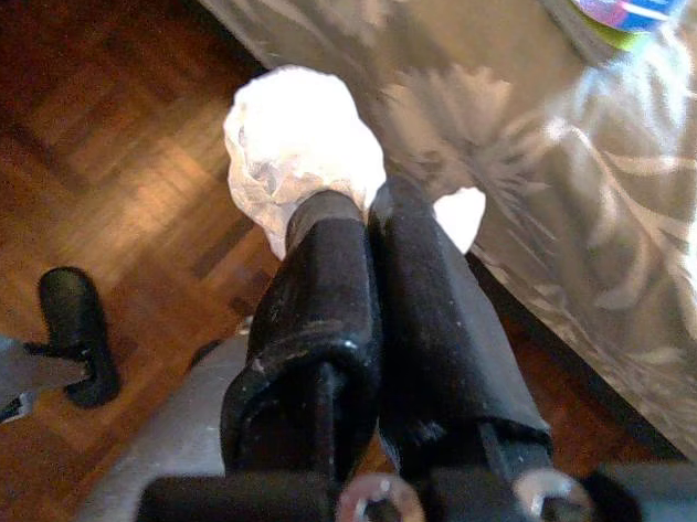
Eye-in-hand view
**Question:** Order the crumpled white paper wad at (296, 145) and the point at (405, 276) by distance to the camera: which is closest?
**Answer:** the point at (405, 276)

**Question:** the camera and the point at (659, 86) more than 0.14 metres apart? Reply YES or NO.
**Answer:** YES

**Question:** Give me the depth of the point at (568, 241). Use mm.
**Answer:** 368 millimetres

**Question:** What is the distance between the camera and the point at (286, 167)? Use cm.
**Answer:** 9.3 centimetres

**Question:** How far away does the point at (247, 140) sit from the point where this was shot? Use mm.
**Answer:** 98 millimetres

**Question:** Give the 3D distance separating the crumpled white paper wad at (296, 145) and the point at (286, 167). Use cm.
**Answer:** 0.5 centimetres

